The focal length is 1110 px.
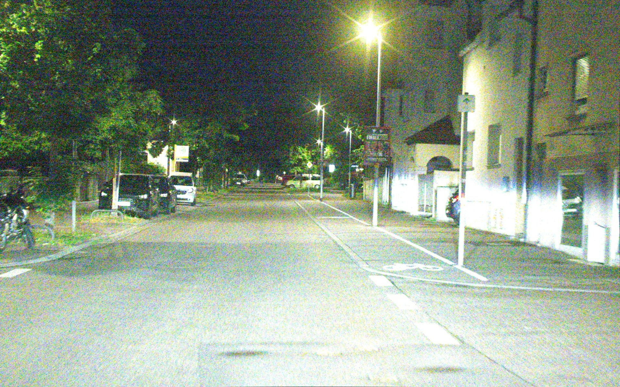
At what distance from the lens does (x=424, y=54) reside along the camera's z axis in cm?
4728

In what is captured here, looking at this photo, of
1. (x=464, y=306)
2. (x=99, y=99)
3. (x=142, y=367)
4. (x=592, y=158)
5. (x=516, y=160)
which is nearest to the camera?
(x=142, y=367)

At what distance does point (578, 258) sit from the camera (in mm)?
20618

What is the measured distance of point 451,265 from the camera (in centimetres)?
1888

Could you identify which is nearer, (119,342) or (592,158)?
(119,342)

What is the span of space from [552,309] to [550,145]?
42.3ft

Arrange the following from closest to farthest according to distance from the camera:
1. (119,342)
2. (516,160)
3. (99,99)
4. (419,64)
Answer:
(119,342)
(99,99)
(516,160)
(419,64)

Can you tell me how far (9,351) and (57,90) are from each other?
556 inches

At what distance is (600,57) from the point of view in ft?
69.5

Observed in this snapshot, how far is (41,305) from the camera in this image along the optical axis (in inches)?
508

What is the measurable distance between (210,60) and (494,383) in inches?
2387

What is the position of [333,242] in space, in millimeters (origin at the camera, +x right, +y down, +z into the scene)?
(590, 1230, 25731)

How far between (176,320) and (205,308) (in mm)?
1054

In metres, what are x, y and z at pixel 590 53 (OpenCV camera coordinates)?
(5.58, -2.67, 21.86)

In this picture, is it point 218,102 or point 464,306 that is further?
point 218,102

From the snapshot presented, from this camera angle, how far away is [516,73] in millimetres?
28031

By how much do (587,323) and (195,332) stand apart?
13.5 feet

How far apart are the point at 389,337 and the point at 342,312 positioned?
1.85 metres

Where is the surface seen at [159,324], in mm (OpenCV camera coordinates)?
(-1526, 1380, 11353)

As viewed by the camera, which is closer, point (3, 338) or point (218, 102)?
point (3, 338)

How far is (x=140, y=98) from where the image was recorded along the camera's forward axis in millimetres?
34527

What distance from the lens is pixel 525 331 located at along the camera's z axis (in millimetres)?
11115

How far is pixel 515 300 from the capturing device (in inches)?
548
